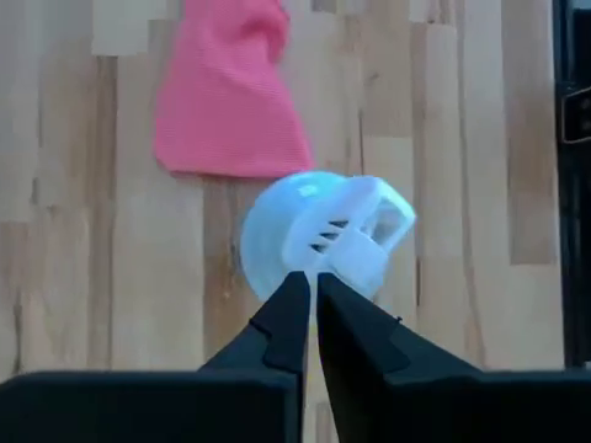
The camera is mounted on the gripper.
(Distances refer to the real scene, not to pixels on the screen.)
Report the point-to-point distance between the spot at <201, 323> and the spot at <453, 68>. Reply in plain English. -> That's roughly 11.9in.
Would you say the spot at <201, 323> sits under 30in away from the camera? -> yes
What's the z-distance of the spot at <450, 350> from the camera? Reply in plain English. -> Somewhere near 13.2in.
